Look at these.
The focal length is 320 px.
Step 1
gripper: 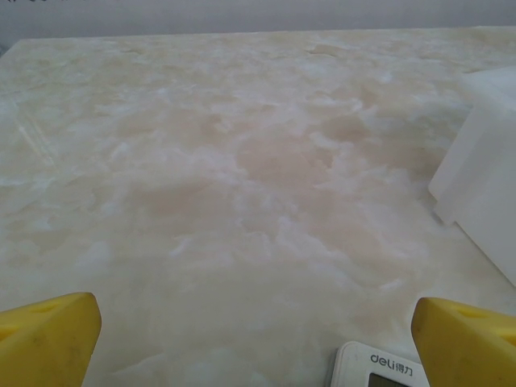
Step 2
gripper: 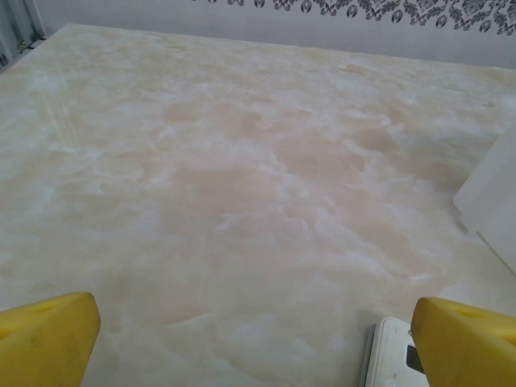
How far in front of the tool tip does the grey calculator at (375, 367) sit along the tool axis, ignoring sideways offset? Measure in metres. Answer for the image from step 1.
~0.016 m

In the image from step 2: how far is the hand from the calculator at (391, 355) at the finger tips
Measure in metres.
~0.082 m

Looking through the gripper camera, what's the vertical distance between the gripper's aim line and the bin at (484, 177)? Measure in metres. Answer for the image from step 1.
0.010 m up

